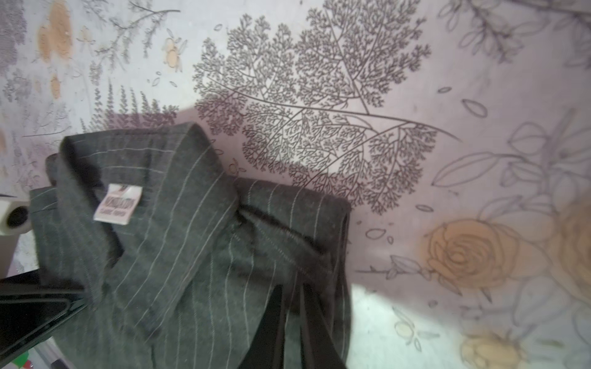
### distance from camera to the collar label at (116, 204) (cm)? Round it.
Close to 14 cm.

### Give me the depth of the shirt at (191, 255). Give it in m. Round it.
Maybe 0.11 m.

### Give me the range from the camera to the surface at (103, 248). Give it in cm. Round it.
15 cm from the camera.

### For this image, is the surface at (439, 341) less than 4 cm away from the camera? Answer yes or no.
No.

